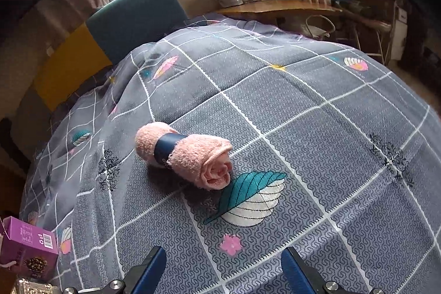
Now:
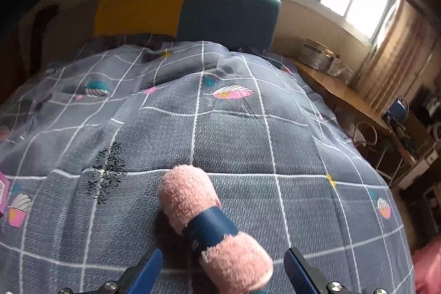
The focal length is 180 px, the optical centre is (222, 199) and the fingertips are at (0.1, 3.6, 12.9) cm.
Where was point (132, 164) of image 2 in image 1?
[122, 154]
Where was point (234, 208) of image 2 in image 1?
[197, 130]
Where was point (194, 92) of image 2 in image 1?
[140, 86]
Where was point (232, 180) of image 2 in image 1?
[189, 115]
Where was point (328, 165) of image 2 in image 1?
[271, 59]
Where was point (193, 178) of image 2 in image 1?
[148, 127]
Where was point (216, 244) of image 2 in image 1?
[172, 150]
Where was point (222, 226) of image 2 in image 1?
[174, 138]
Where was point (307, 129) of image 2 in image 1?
[236, 48]
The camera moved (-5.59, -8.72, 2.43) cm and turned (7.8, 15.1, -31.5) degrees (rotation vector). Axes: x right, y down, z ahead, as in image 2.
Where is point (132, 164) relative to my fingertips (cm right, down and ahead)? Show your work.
Same point in image 1: (122, 154)
Lens distortion: too large to triangulate
Depth ~ 18.6 cm
Right of the camera ~ -10.4 cm
Down from the camera ~ -4.0 cm
Offset = (right, down, depth) - fingertips = (-10.4, -4.0, 18.6) - (0.1, 3.6, 12.9) = (-10.5, -7.6, 5.7) cm
Is that point where the fingertips would close? no
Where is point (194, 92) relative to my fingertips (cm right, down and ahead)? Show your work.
Same point in image 1: (140, 86)
Lens distortion: large, but it has little effect on this depth
With the camera's turn undone = (140, 86) rotated by (-7.8, -15.1, 31.5) degrees = (159, 68)
Disparity in x = 159 - 194 = -35 px
Pixels from centre = 159 - 222 = -63 px
Depth = (focal length * move right - pixels from centre * move ahead) / disparity = (180 * (-5.59) - (-63) * 2.43) / (-35) = (-1006.2 - (-153.09)) / (-35) = -853.11 / (-35) = 24.4 cm
Right of the camera ~ -4.4 cm
Down from the camera ~ -16.8 cm
Offset = (right, down, depth) - fingertips = (-4.4, -16.8, 24.4) - (0.1, 3.6, 12.9) = (-4.5, -20.4, 11.5) cm
Is that point where the fingertips would close? no
